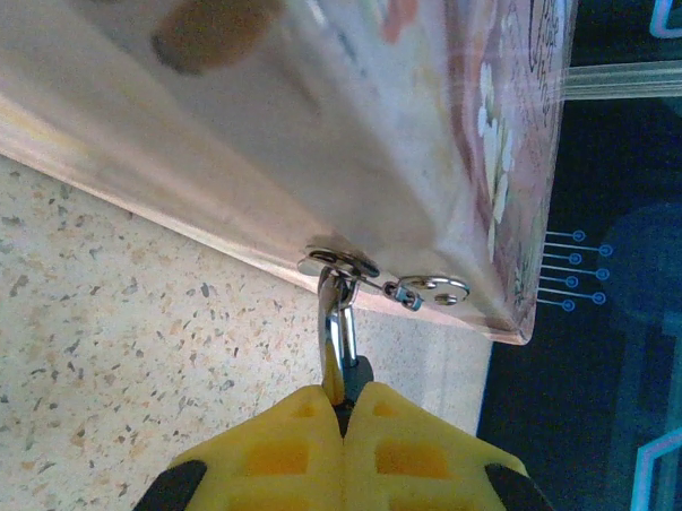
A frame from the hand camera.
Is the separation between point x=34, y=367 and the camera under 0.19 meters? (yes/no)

Yes.

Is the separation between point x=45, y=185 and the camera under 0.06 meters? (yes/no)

No.

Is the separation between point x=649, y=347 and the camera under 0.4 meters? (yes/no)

No.

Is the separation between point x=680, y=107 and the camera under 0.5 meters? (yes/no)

No.

